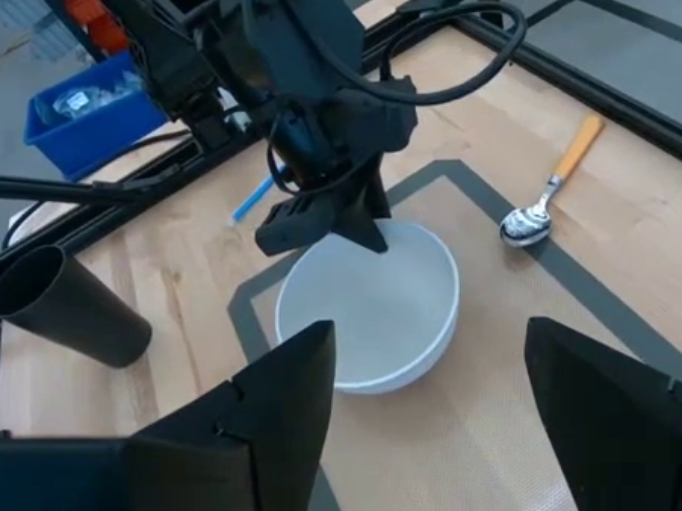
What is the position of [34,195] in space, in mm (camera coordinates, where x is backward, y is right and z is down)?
(-617, -367, -72)

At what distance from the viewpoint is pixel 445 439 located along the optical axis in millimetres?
365

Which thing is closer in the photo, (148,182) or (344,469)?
(344,469)

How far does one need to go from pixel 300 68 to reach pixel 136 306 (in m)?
0.411

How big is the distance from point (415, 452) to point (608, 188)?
29.3 cm

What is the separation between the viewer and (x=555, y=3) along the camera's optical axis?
6.663ft

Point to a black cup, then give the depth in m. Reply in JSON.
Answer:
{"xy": [71, 304], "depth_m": 0.454}

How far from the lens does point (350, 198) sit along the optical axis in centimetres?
35.6

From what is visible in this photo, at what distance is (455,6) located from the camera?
2.113ft

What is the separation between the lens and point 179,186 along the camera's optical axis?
68.4 cm

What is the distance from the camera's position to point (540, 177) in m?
0.471

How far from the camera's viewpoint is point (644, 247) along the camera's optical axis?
389 millimetres

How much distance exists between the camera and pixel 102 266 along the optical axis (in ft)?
2.138

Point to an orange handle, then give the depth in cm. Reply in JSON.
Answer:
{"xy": [579, 145], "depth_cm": 47.2}

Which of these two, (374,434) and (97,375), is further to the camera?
(97,375)

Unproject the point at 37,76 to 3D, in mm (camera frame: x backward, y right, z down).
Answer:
(-3521, -2077, -1231)

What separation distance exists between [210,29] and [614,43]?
6.470ft

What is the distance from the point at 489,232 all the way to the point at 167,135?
54.1 cm

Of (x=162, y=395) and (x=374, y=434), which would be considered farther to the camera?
(x=162, y=395)
